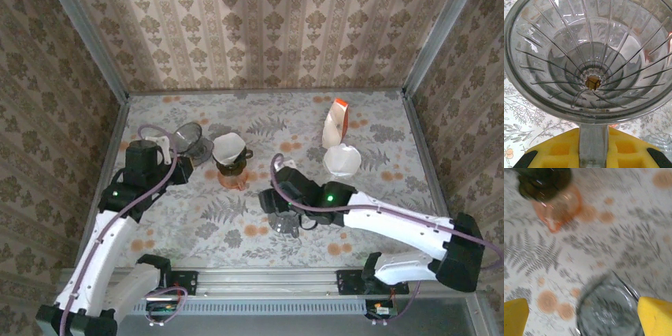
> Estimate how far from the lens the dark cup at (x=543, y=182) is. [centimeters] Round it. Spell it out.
twenty centimetres
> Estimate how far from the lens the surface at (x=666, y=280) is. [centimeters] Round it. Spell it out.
twenty-four centimetres
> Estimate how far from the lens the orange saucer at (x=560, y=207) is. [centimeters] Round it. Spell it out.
twenty-six centimetres
